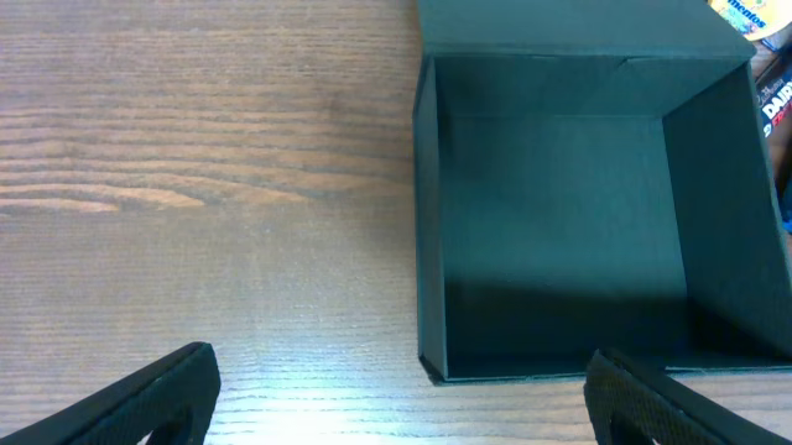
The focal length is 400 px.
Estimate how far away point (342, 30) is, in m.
0.32
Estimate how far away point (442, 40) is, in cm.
23.5
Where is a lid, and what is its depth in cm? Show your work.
Pixel: (650, 29)
Opposite edges: (420, 24), (733, 30)
Size in the image = √((733 − 420)² + (30 − 24)²) = 313 px
True size ≈ 19.7 cm
Depth = focal length × true size / size in the image = 400 × 19.7 / 313 = 25.2 cm
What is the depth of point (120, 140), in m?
0.29
